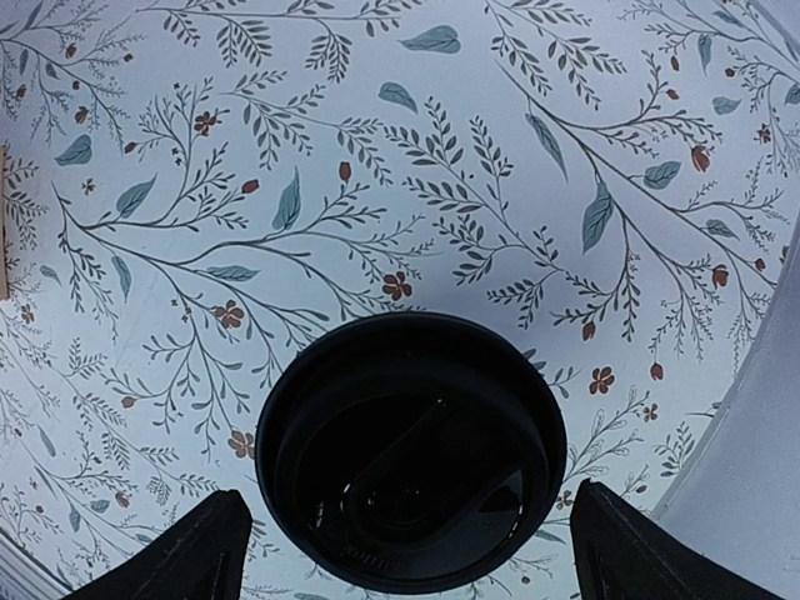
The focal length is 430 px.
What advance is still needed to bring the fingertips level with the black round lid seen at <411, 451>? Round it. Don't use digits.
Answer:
One centimetre
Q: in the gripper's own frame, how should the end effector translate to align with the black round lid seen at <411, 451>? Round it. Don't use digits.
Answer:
Right zero centimetres, then up one centimetre
